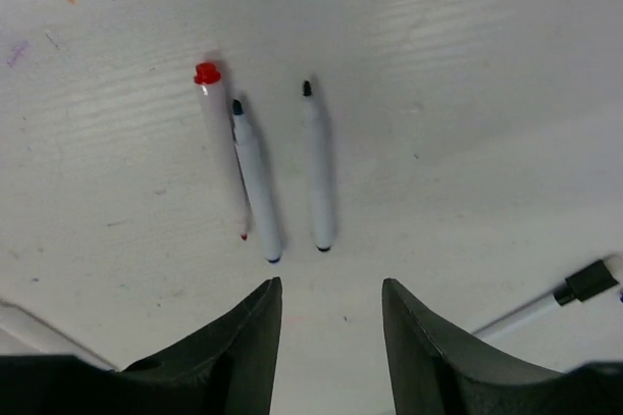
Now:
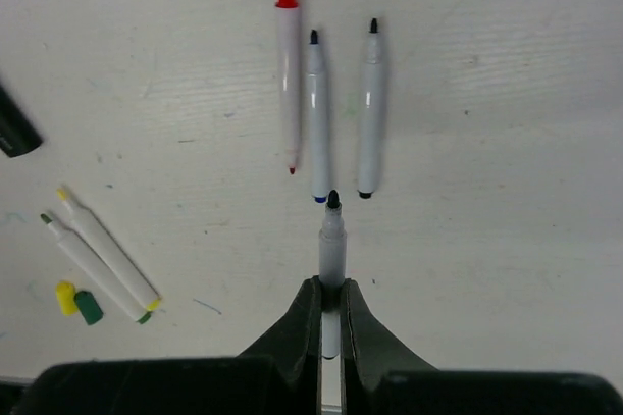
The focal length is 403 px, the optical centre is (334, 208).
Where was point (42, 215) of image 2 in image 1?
out of view
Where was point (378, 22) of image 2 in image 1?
[311, 84]
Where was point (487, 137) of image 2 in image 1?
[440, 175]
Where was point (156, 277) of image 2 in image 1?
[112, 354]
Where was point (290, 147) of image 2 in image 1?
[235, 215]
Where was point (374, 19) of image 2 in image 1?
[306, 82]
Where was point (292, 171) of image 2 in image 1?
[244, 237]
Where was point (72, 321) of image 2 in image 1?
hidden
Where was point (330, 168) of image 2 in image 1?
[283, 227]
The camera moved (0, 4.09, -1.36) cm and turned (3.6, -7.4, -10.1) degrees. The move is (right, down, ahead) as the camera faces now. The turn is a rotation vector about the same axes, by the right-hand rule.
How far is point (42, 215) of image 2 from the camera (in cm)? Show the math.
Match in image 1: out of view, so can't triangulate
Depth by eye ≈ 27.0 cm
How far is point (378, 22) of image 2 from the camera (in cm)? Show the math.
Match in image 1: (311, 84)
Lens distortion: small
Without the rotation = (311, 84) rotated by (-3.6, 7.4, 10.1) degrees = (382, 113)
Disparity in y = 113 − 22 = 91 px
Pixels from centre = 113 − 208 = -95 px
Depth = (focal length × move down − pixels from centre × move ahead) ÷ disparity = (403 × 4.09 − (-95) × (-1.36)) ÷ 91 = (1648.27 − 129.2) ÷ 91 = 1519.07 ÷ 91 = 16.7 cm
